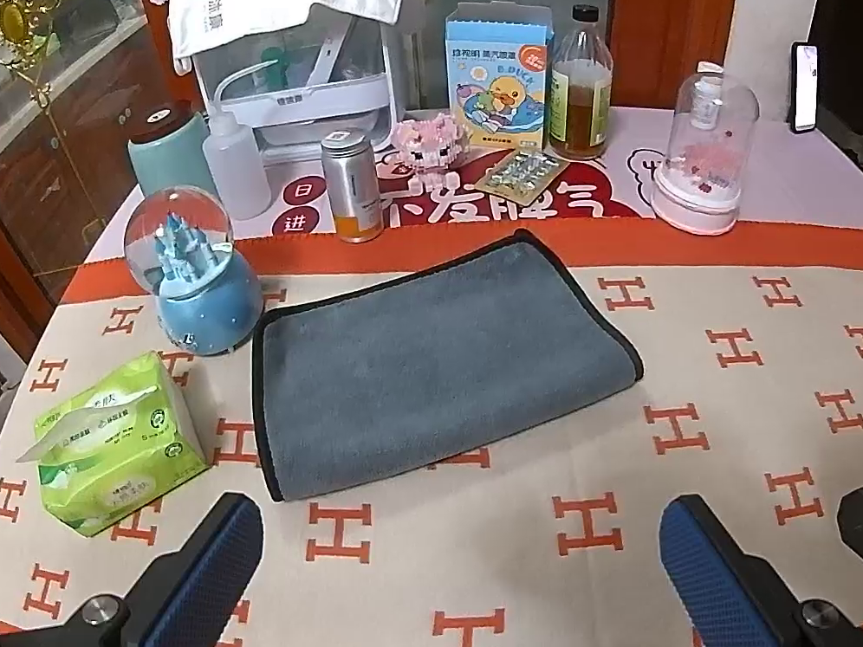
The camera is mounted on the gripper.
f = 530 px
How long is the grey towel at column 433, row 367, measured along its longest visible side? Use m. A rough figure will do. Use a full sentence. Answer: The length of the grey towel at column 433, row 367 is about 0.29 m.
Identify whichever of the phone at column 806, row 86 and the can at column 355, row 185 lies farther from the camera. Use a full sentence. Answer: In this photo, of the phone at column 806, row 86 and the can at column 355, row 185, the more distant one is the phone.
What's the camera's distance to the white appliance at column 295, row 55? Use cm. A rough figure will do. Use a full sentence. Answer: The white appliance at column 295, row 55 sits 55 cm from the camera.
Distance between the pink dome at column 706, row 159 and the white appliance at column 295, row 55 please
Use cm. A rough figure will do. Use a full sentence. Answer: The distance of the pink dome at column 706, row 159 from the white appliance at column 295, row 55 is about 48 cm.
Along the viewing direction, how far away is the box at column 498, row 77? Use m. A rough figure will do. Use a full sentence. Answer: The estimated depth of the box at column 498, row 77 from the camera is 0.57 m.
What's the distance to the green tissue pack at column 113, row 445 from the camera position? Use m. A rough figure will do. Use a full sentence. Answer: The range from the camera to the green tissue pack at column 113, row 445 is 0.33 m.
